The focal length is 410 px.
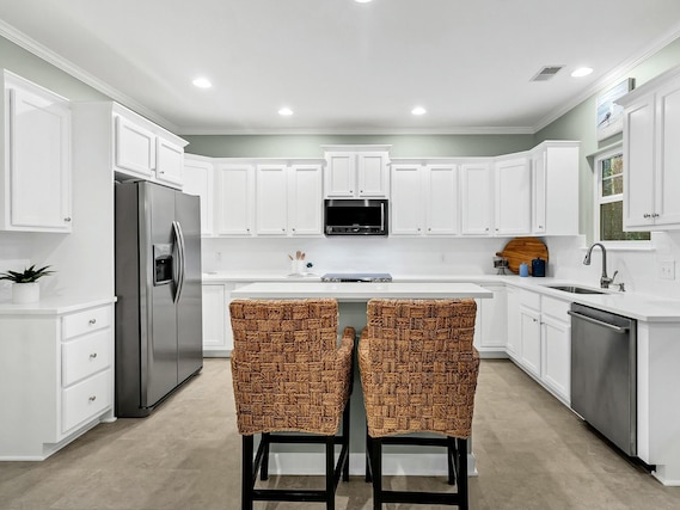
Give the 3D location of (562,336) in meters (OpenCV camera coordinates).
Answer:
(1.74, 0.63, 3.17)

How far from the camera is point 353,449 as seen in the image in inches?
91.3

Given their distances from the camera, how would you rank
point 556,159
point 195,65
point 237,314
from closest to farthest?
1. point 237,314
2. point 195,65
3. point 556,159

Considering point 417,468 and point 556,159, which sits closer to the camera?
point 417,468

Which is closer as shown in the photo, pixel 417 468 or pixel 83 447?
pixel 417 468

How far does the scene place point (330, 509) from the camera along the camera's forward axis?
5.85 ft

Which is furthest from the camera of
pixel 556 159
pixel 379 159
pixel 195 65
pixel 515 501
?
pixel 379 159

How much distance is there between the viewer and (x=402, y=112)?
464 centimetres

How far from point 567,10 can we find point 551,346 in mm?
2476

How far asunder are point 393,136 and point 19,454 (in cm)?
468

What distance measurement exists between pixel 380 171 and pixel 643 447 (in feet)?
11.9

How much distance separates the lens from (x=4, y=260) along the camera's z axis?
2985 mm

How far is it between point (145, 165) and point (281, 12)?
1.74 m

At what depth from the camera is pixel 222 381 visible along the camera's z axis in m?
4.03

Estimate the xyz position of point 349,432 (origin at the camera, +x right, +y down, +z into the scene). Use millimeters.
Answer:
(54, 967, 2248)

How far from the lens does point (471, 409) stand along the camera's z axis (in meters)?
1.73

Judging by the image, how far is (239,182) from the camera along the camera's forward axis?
5.12 m

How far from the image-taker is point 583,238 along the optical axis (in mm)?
4069

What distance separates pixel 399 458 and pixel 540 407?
164 centimetres

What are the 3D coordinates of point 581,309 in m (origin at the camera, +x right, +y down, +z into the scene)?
(1.66, 0.38, 2.79)

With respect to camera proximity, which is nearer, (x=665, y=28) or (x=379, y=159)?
(x=665, y=28)

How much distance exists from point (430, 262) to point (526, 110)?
209cm

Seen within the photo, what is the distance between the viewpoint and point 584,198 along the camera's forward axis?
4.06m
